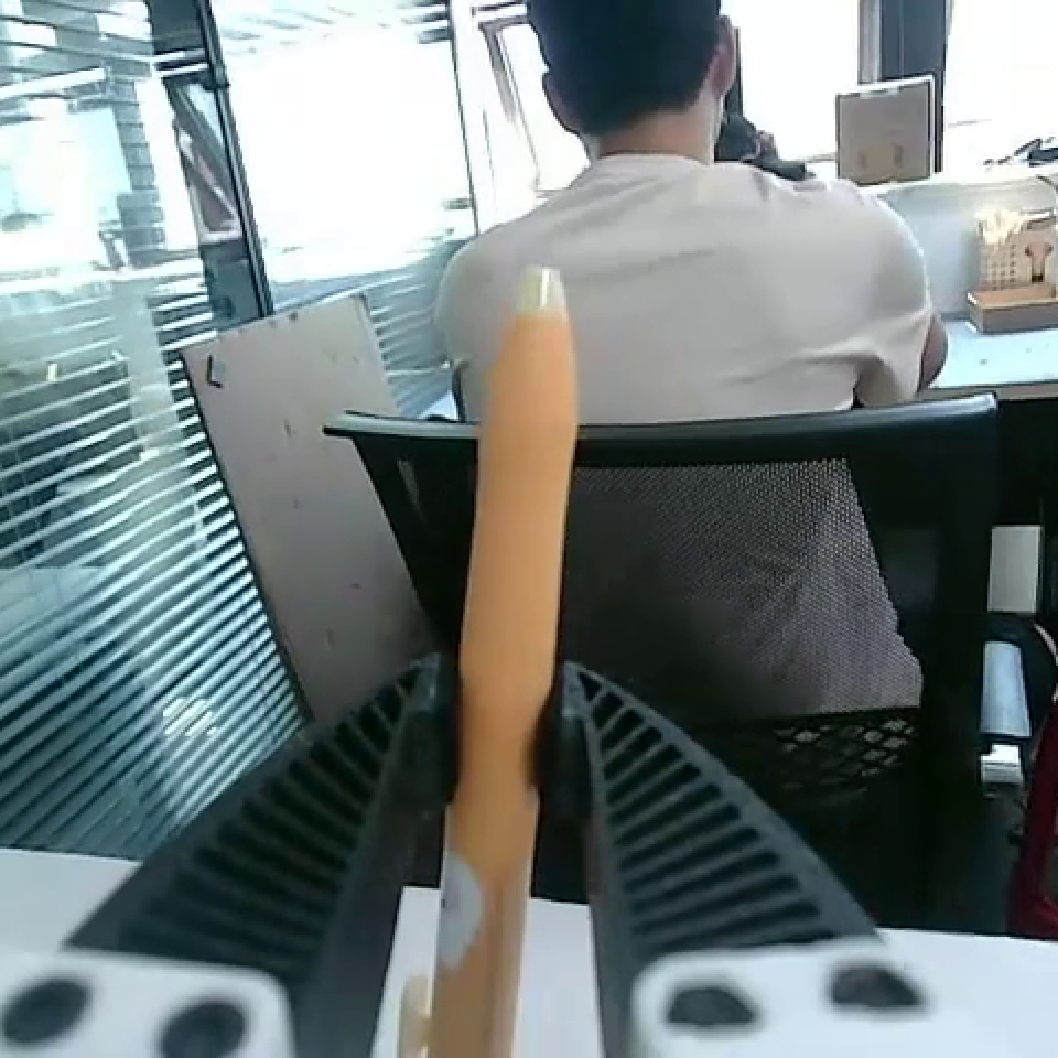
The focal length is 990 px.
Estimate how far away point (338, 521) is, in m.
1.309
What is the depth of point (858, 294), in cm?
80.2
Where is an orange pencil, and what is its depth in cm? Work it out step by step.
Location: (532, 402)
Opposite edges: (460, 660), (555, 669)
Size in pixels = √((555 - 460)² + (669 - 660)²) = 95 px
Physical size ≈ 1.3 cm
Distance = focal length × physical size / size in pixels = 990 × 1.3 / 95 = 13.5 cm
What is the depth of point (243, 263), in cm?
126.8
